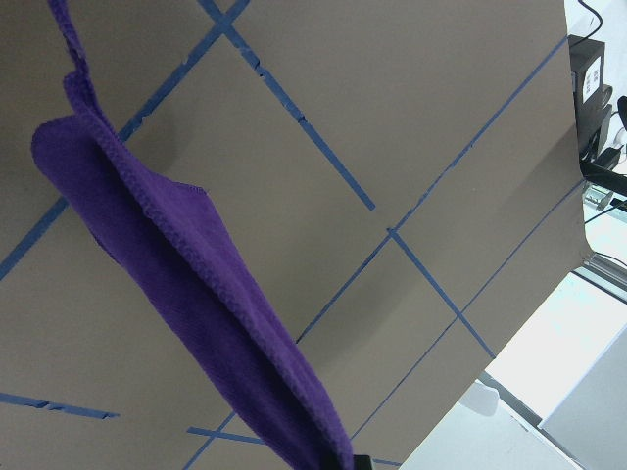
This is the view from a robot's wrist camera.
Given the spot at pixel (376, 374) and the spot at pixel (470, 78), return the one farther from the camera.
Answer: the spot at pixel (376, 374)
Please report the distance between the lens and the spot at pixel (355, 40). (in m)
Answer: Close to 0.469m.
Is the spot at pixel (19, 253) nearer to the point the photo was taken from than the spot at pixel (366, 25)? True or false?
Answer: True.
Compare the spot at pixel (173, 110) with the spot at pixel (578, 241): which one is closer to the camera?
Answer: The spot at pixel (173, 110) is in front.
